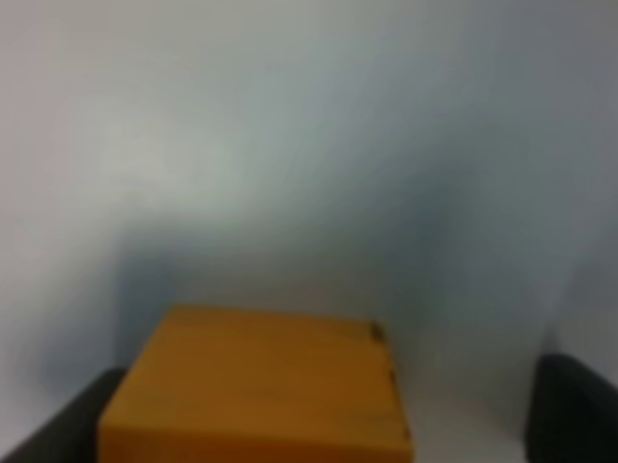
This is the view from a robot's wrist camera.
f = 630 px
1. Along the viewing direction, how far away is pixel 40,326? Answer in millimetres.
I'd estimate 118 millimetres.
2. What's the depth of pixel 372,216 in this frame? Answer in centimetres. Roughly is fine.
Pixel 372,216 sits about 11 centimetres away.
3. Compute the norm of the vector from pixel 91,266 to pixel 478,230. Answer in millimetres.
I'd say 71 millimetres.
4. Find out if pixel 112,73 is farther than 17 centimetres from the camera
no
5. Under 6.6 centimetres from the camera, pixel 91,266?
no
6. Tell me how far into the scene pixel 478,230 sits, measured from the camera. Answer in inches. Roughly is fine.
5 inches, roughly.
